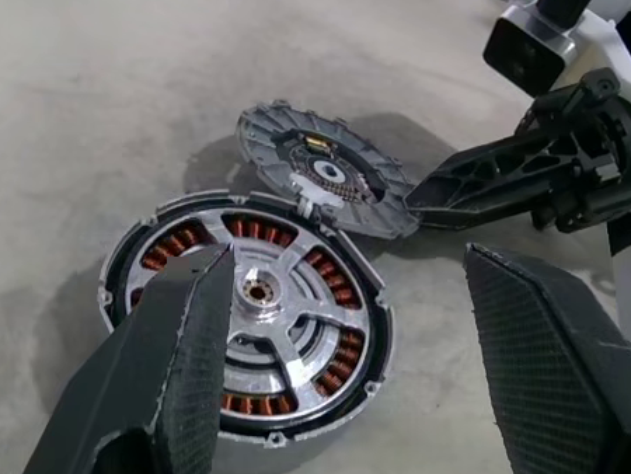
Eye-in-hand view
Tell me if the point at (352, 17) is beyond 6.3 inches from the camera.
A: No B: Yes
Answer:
B: Yes
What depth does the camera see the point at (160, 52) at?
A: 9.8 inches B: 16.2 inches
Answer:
A: 9.8 inches
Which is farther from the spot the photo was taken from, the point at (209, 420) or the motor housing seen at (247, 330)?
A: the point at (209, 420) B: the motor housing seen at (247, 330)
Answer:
B: the motor housing seen at (247, 330)
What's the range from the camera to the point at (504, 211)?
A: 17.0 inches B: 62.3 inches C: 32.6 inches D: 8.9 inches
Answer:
D: 8.9 inches
